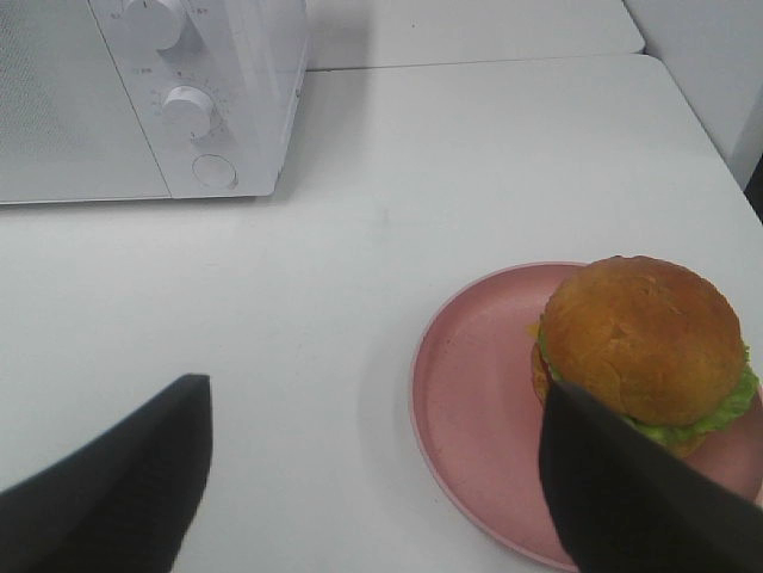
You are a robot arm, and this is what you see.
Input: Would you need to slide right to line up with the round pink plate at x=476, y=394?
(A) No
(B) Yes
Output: (B) Yes
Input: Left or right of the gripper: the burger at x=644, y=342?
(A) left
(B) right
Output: (B) right
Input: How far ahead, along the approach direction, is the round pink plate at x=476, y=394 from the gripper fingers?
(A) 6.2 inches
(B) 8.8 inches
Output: (B) 8.8 inches
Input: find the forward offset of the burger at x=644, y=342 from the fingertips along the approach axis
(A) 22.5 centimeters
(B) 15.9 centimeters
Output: (B) 15.9 centimeters
